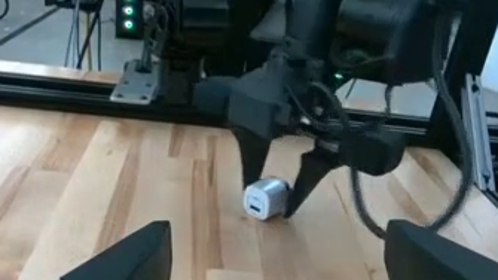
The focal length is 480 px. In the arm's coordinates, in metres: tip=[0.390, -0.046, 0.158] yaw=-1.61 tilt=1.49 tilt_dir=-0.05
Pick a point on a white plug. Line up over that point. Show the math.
White plug: pixel (266, 194)
Where the gripper would land: below the image
Error right in the image ≈ 0.034 m
Error up in the image ≈ 0.287 m
Image right, in the arm's axes = (cos(yaw), sin(yaw)) = (cos(-1.61), sin(-1.61)) = (-0.039, -0.999)
Image up, in the arm's axes = (-sin(yaw), cos(yaw)) = (0.999, -0.039)
Move = error right × image right + error up × image up = 0.034 × (-0.039, -0.999) + 0.287 × (0.999, -0.039) = (0.285, -0.045) m
New position = tip + move = (0.390, -0.046) + (0.285, -0.045) = (0.675, -0.091) m
Length of the move = √(0.285² + (-0.045)²) = 0.289 m
Lined up before moving (within 0.02 m)? 0.289 ≥ 0.02, so no
